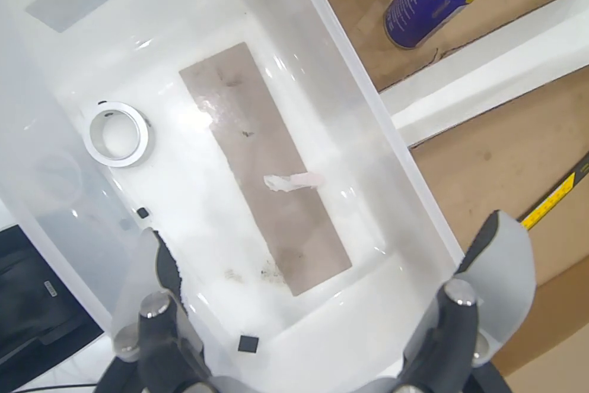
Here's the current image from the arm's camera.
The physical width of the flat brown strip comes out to 5.7 centimetres.
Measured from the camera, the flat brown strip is 24.6 centimetres away.
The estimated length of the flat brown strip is 21.5 centimetres.
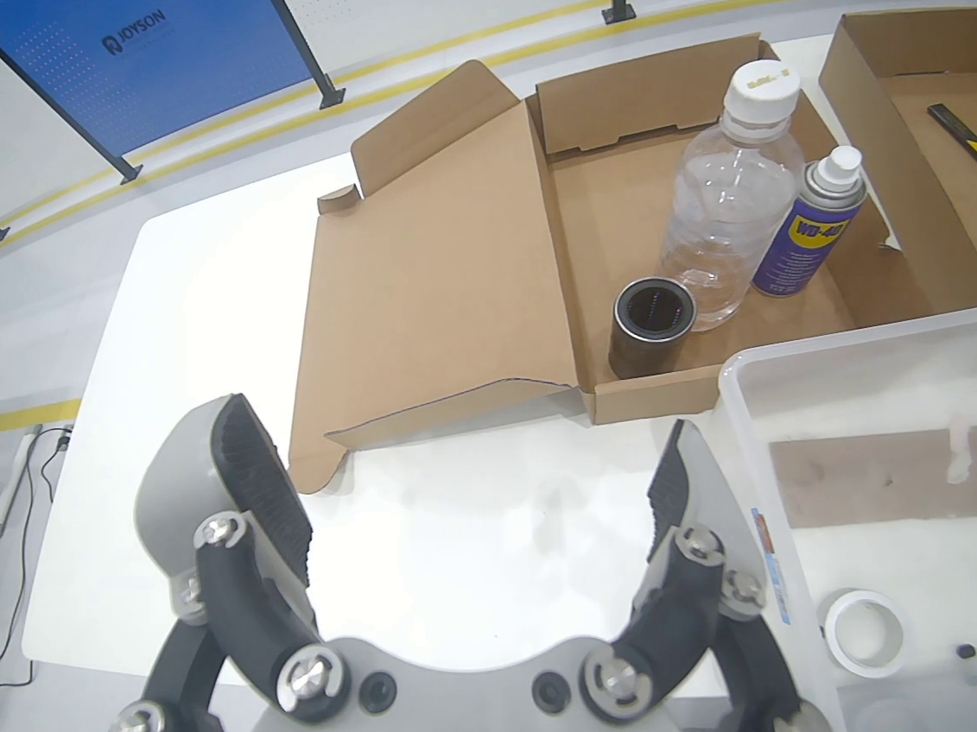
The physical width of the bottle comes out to 6.4 centimetres.
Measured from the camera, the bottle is 21.8 centimetres away.
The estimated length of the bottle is 12.6 centimetres.
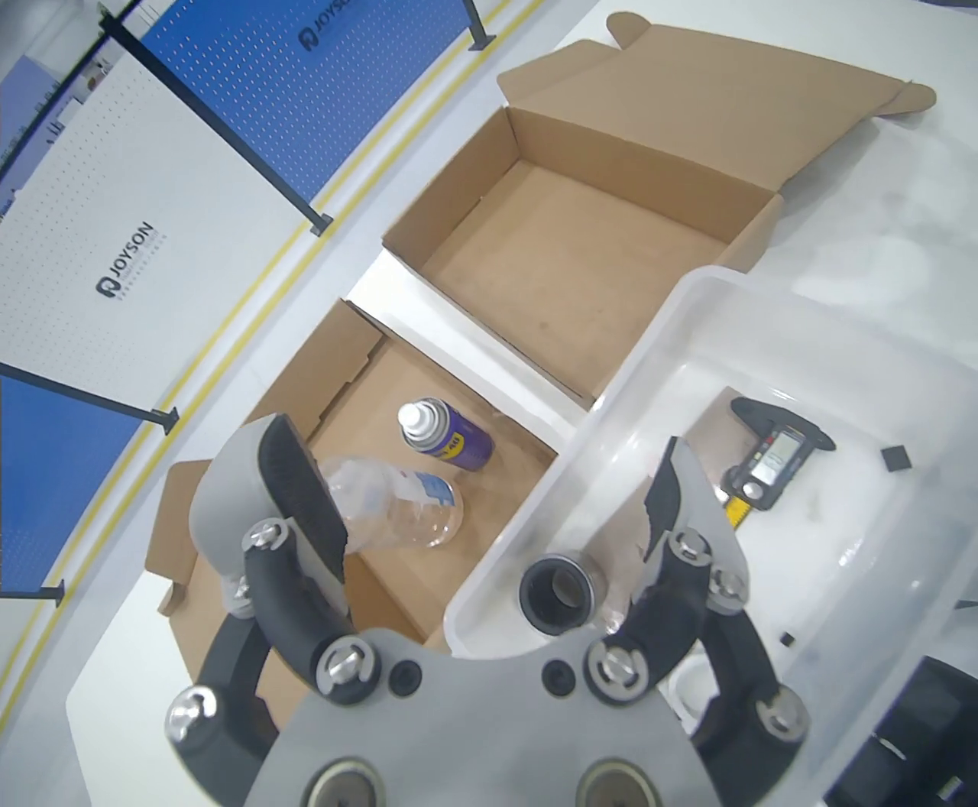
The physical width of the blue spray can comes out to 4.1 centimetres.
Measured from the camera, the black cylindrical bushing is 28.2 centimetres away.
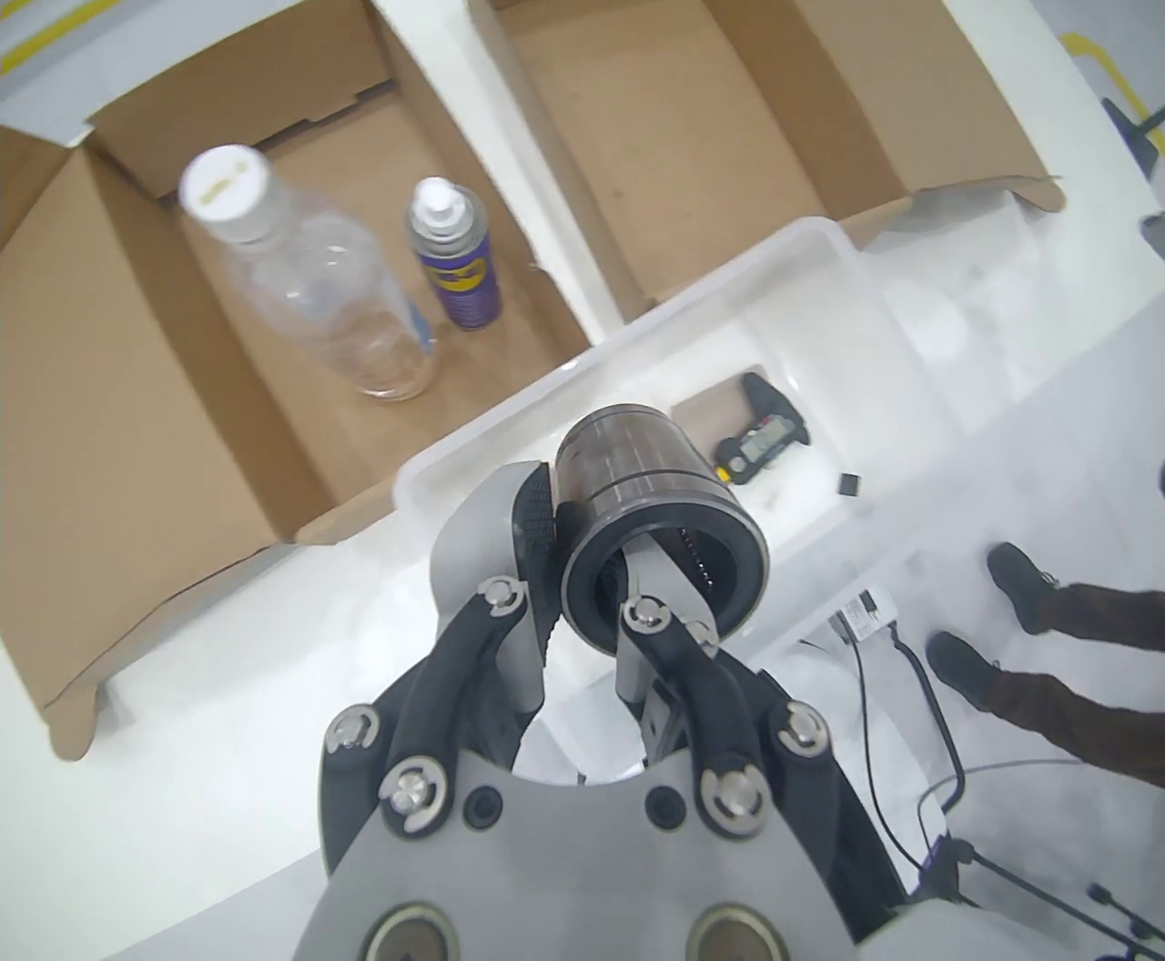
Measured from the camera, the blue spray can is 23.5 centimetres away.
